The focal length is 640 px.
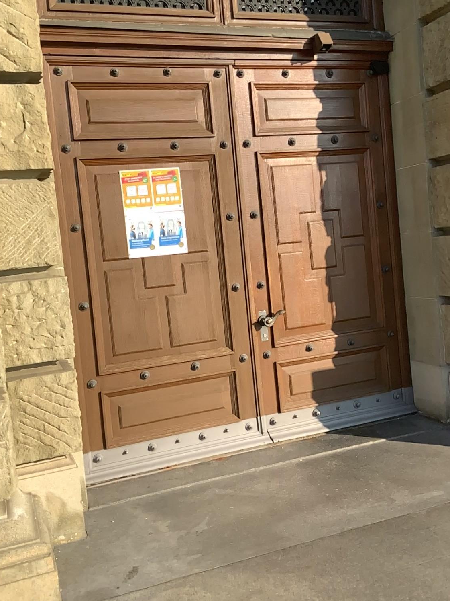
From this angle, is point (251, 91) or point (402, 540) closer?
point (402, 540)

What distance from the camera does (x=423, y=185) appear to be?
477cm

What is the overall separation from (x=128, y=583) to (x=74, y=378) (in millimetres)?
1102

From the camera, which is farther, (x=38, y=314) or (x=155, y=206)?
(x=155, y=206)

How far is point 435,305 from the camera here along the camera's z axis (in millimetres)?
4792

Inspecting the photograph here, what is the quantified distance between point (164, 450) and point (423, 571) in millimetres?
2101

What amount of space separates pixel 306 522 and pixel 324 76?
10.4 ft

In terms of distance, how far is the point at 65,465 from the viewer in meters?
3.50

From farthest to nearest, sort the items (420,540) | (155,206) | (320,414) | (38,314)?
(320,414) → (155,206) → (38,314) → (420,540)

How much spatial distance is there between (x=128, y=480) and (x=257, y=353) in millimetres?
1298

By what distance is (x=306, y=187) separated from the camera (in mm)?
4736

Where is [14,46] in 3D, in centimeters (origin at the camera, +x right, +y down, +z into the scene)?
(-108, -130, 324)

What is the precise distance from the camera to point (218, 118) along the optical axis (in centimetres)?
451

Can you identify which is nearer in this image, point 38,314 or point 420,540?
point 420,540

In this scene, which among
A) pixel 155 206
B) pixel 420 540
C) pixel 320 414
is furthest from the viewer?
pixel 320 414

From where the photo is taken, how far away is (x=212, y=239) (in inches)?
182

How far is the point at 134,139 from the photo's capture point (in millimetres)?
4338

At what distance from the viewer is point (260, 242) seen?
4702 mm

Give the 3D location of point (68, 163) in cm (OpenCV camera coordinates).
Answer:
(-104, -90, 421)

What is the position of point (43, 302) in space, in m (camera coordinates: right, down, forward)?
(-0.96, 0.01, 3.43)

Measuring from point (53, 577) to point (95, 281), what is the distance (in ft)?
6.50

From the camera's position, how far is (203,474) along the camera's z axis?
13.8ft

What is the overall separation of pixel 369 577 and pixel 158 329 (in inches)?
88.0
